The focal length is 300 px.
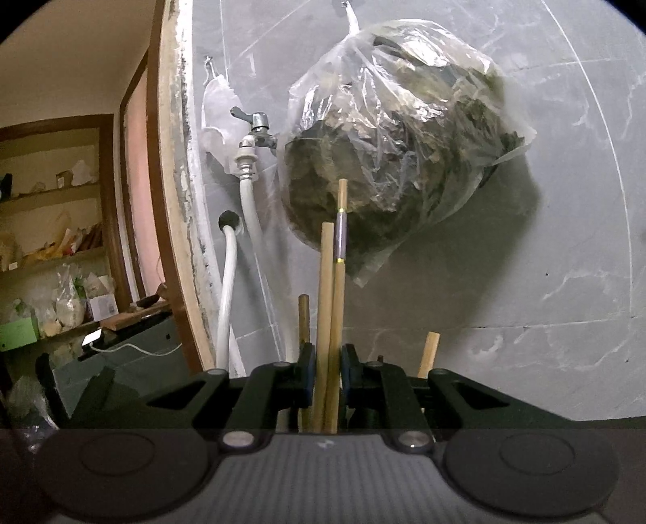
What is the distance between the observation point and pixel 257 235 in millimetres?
433

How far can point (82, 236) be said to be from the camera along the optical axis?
122.7 centimetres

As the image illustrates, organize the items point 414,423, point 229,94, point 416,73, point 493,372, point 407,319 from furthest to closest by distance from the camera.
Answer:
point 229,94
point 407,319
point 493,372
point 416,73
point 414,423

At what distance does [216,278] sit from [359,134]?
41.0 centimetres

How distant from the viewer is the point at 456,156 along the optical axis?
21.8 cm

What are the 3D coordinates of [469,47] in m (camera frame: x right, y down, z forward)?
(0.130, -0.208, 0.188)

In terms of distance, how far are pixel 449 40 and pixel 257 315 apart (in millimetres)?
561

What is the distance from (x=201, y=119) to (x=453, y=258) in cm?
53.1

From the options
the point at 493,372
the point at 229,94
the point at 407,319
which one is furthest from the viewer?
the point at 229,94

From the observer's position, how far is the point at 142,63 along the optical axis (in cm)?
99.5

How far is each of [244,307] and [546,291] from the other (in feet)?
1.701

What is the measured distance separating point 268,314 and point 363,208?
413 millimetres

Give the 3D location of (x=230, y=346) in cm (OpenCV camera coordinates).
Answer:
(-18.6, 13.6, 55.4)

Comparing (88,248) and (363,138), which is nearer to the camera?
(363,138)

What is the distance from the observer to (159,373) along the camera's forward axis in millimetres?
757

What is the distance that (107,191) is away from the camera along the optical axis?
1290 mm

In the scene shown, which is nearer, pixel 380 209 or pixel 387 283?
pixel 380 209

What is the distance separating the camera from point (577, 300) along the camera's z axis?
0.840ft

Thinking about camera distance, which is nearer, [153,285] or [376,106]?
[376,106]

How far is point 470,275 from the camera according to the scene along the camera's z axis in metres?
0.343

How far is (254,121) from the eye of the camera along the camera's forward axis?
1.395ft

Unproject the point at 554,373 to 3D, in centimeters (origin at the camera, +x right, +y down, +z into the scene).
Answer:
(29.0, 12.2, 28.3)

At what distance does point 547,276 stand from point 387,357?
0.874 ft
